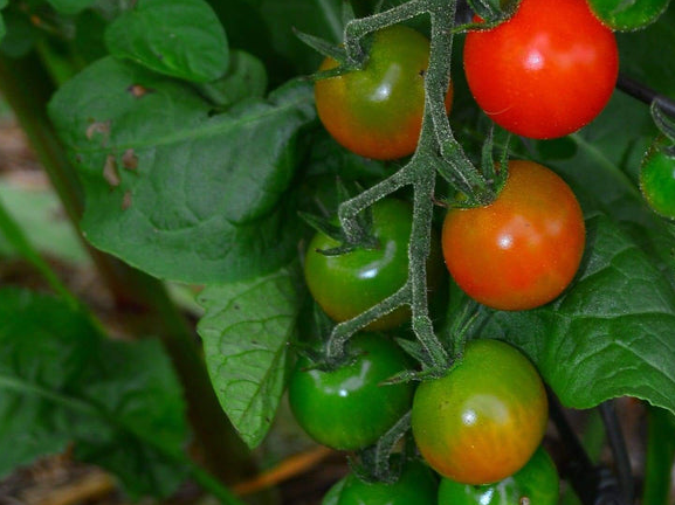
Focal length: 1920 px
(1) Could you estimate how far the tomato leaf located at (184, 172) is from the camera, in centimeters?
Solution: roughly 38.8 cm
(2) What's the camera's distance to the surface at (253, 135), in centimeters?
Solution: roughly 39.1 cm
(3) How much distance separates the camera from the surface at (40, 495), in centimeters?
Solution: roughly 57.5 cm
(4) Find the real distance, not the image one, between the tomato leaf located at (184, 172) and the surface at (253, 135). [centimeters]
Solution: roughly 1.6 cm
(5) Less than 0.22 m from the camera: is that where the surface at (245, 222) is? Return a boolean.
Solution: false
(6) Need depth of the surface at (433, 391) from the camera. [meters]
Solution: roughly 0.357 m
